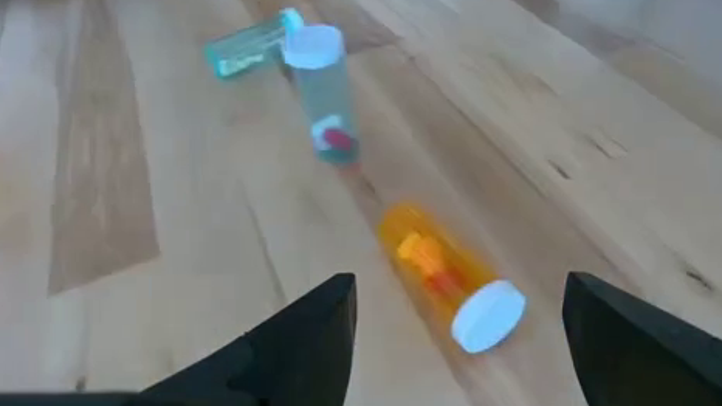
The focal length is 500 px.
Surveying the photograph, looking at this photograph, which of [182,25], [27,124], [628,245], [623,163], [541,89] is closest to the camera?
[628,245]

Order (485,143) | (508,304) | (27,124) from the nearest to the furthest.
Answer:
(508,304), (485,143), (27,124)

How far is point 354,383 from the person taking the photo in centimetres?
17.5

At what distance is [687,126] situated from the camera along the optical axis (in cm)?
24.0

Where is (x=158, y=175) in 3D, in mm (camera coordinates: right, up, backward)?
(-103, 14, -271)

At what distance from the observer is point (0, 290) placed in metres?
0.231

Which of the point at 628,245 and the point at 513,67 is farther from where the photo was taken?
the point at 513,67

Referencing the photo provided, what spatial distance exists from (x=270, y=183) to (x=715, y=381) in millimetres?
219

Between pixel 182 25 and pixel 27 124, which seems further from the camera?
pixel 182 25

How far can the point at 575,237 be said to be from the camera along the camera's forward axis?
0.203m

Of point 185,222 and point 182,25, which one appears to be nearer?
point 185,222

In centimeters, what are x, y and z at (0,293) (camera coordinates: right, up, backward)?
(-15.3, -3.9, -23.0)

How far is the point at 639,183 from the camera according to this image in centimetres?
21.9

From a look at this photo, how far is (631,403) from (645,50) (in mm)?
286

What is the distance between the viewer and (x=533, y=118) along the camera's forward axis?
26.1 centimetres

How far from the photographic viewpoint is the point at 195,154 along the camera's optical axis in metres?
0.280

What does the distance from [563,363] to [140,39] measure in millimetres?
367

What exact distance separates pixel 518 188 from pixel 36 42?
38.1 centimetres

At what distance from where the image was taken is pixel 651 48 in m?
0.293

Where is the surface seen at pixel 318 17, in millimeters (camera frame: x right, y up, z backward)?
(-30, 137, -377)

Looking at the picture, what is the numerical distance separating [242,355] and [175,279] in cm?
16.4

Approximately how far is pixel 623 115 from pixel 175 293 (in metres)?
0.235

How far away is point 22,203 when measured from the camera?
0.271m
